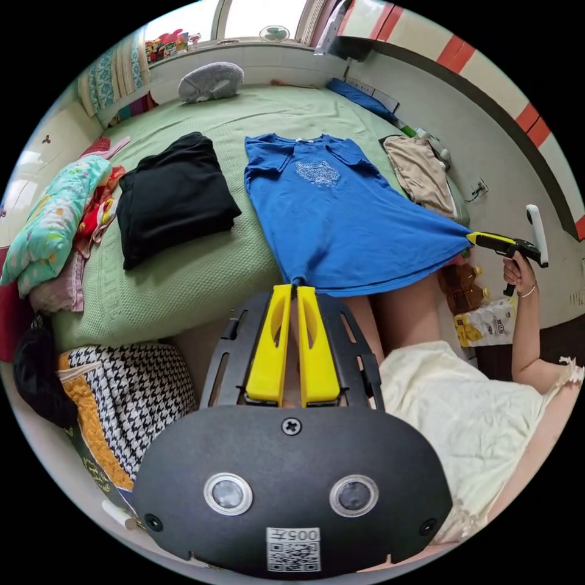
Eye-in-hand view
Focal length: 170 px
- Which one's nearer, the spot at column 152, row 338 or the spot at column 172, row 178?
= spot at column 172, row 178
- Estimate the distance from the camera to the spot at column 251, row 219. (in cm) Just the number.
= 35.7
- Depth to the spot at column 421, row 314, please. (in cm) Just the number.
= 34.4
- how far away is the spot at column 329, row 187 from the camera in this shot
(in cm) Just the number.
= 36.4
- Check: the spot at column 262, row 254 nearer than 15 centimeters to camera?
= nope
